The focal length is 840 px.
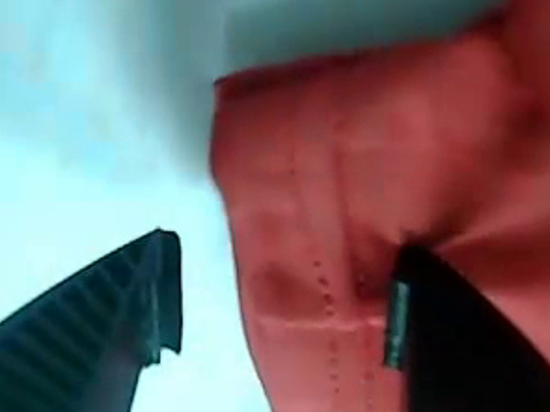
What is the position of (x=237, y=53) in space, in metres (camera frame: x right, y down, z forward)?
(-0.004, -0.018, 0.097)

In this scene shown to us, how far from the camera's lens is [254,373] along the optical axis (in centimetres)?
13.8

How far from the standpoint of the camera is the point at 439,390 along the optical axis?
0.10 m

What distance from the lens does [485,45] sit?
0.308ft

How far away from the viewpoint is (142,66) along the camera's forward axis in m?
0.10

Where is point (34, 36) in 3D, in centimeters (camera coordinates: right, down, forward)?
(-3.0, -2.1, 10.3)

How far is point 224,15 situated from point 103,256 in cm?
4.7

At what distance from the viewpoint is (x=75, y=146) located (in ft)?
0.38

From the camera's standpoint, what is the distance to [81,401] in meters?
0.10

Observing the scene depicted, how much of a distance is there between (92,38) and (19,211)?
0.04 meters

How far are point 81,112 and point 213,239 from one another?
2.6 centimetres

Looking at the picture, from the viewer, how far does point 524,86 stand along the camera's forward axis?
97mm

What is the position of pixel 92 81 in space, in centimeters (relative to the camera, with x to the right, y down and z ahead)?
(-2.3, -1.6, 10.6)

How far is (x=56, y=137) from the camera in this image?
11.5 centimetres

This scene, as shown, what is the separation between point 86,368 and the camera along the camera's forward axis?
10.0 cm
